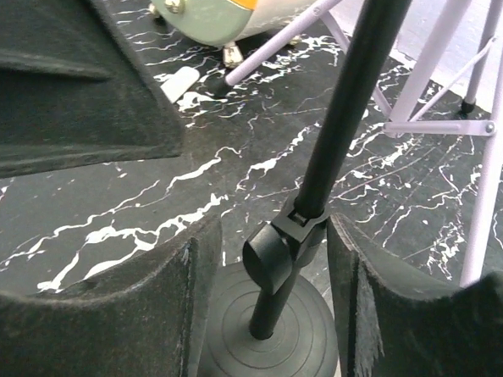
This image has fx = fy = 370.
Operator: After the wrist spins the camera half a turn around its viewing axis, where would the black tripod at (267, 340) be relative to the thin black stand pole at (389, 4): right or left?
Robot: right
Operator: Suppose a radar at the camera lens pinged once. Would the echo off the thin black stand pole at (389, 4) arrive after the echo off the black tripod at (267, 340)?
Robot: no
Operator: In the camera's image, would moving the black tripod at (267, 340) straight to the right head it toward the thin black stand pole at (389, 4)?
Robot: yes
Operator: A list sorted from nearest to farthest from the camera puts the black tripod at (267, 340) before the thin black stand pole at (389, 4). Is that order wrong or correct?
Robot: wrong
